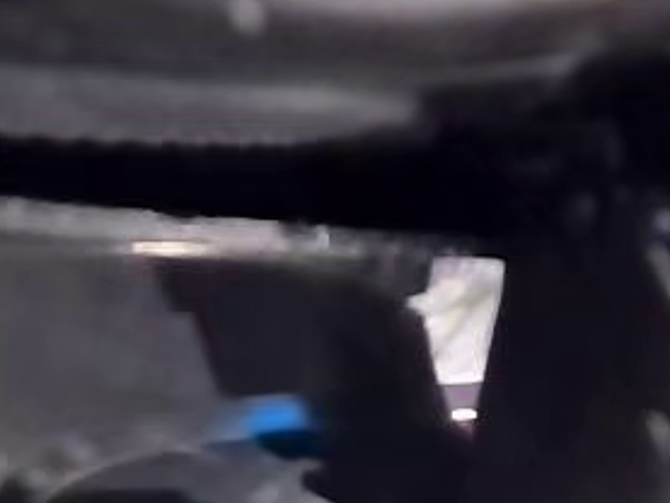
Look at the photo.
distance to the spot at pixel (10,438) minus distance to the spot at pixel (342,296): 3 cm.
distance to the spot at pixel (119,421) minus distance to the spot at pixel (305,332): 2 cm.
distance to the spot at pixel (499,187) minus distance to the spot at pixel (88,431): -4 cm.
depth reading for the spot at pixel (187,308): 9 cm.
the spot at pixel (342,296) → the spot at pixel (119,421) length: 5 cm.
